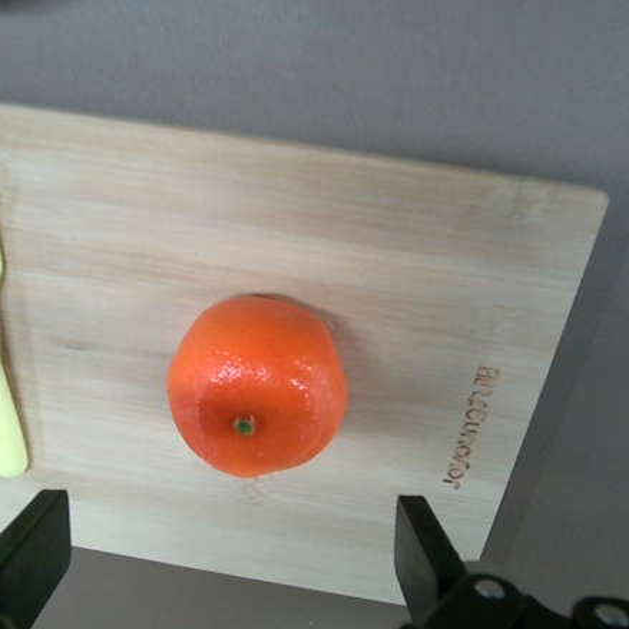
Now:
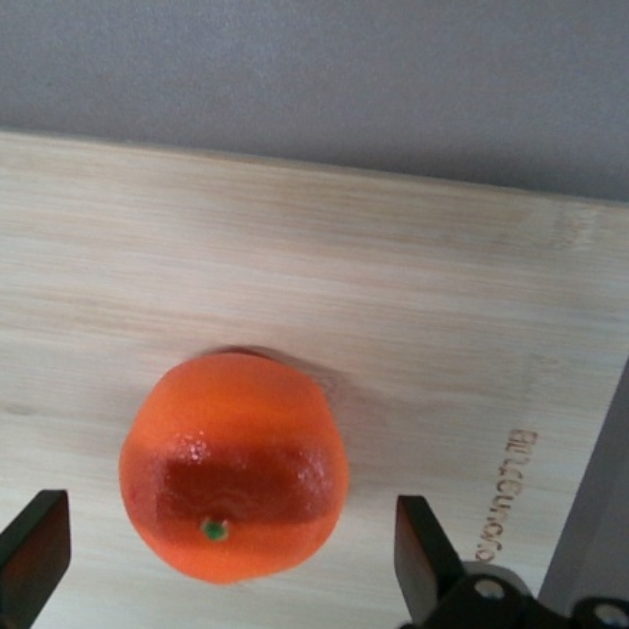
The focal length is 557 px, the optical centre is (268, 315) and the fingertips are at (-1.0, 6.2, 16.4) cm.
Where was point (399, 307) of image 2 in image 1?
[390, 263]
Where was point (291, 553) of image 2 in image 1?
[301, 449]
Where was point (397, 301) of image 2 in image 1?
[389, 259]
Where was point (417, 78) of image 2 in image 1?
[409, 80]
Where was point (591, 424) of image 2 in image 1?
[542, 363]
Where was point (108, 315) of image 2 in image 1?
[154, 266]
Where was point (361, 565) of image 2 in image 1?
[355, 482]
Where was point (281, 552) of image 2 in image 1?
[294, 447]
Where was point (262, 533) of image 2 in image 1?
[280, 433]
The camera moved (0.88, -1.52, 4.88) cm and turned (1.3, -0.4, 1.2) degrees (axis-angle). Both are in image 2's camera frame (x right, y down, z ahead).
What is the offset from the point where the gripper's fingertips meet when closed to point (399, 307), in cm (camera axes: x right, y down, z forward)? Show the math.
In image 1: (390, 263)
Lens distortion: small
Without the rotation = (390, 263) rotated by (-1.3, 0.4, -1.2) degrees = (393, 273)
Disparity in y = 273 − 307 = -34 px
Pixels from centre = 273 − 315 = -42 px
Depth = (focal length × move down − pixels from centre × move ahead) ÷ disparity = (557 × (-1.52) − (-42) × 4.88) ÷ (-34) = (-846.64 − (-204.96)) ÷ (-34) = -641.68 ÷ (-34) = 18.9 cm
Right of the camera = (x − centre x) × depth ÷ focal length = (399 − 268) × 18.9 ÷ 557 = 4.4 cm
Down from the camera = (y − centre y) × depth ÷ focal length = (307 − 315) × 18.9 ÷ 557 = -0.3 cm
From the fingertips = (right, down, depth) − fingertips = (4.4, -0.3, 18.9) − (-1.0, 6.2, 16.4) = (5.4, -6.5, 2.5) cm
If I closed now, would that point be between the fingertips? no
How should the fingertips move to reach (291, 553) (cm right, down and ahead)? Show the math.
In image 1: (301, 449)
Lens distortion: small
Without the rotation = (301, 449) rotated by (-1.3, 0.4, -1.2) degrees = (308, 462)
Disparity in y = 462 − 553 = -91 px
Pixels from centre = 462 − 315 = 147 px
Depth = (focal length × move down − pixels from centre × move ahead) ÷ disparity = (557 × (-1.52) − 147 × 4.88) ÷ (-91) = (-846.64 − 717.36) ÷ (-91) = -1564 ÷ (-91) = 17.2 cm
Right of the camera = (x − centre x) × depth ÷ focal length = (291 − 268) × 17.2 ÷ 557 = 0.7 cm
Down from the camera = (y − centre y) × depth ÷ focal length = (553 − 315) × 17.2 ÷ 557 = 7.3 cm
From the fingertips = (right, down, depth) − fingertips = (0.7, 7.3, 17.2) − (-1.0, 6.2, 16.4) = (1.7, 1.1, 0.8) cm
If I closed now, would that point be between the fingertips? maybe
